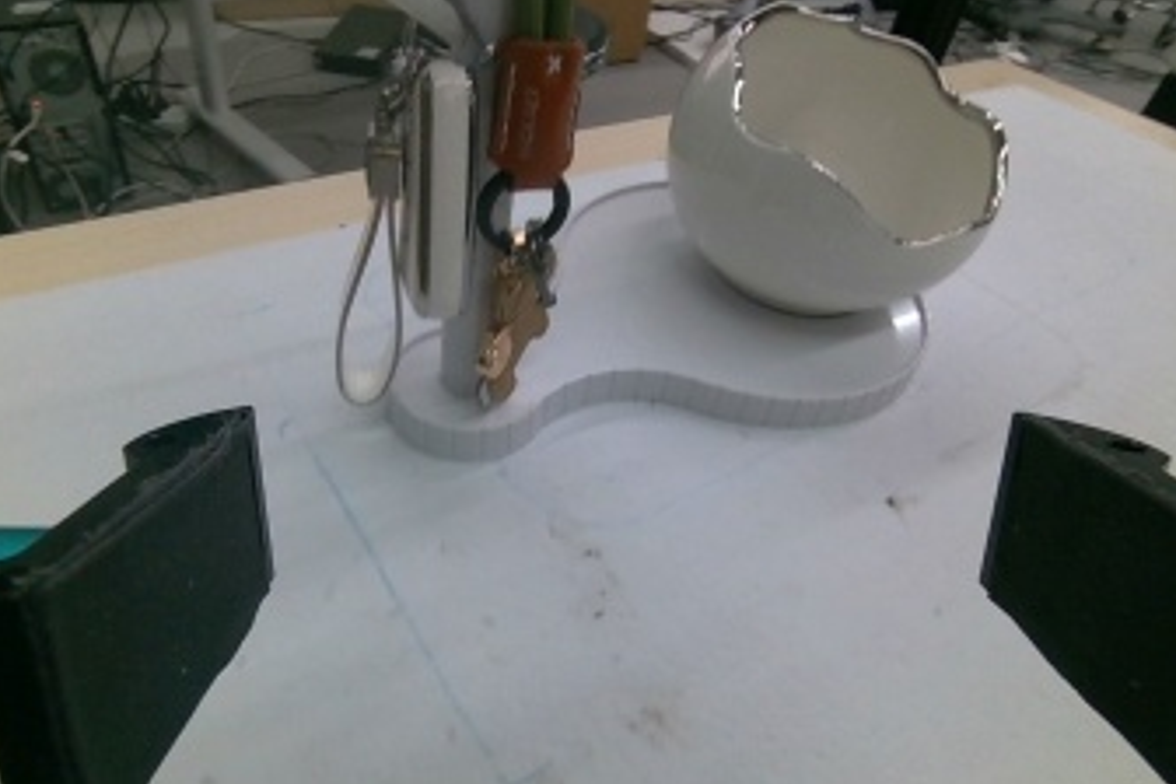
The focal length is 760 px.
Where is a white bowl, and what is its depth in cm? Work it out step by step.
Pixel: (789, 229)
Endpoints: (708, 54), (944, 278)
Size in the image = √((944 − 708)² + (278 − 54)²) = 325 px
Physical size ≈ 12.6 cm
Depth = focal length × physical size ÷ size in the image = 760 × 12.6 ÷ 325 = 29.5 cm
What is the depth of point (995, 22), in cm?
302.6
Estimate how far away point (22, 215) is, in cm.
141.9
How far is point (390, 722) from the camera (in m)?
0.20
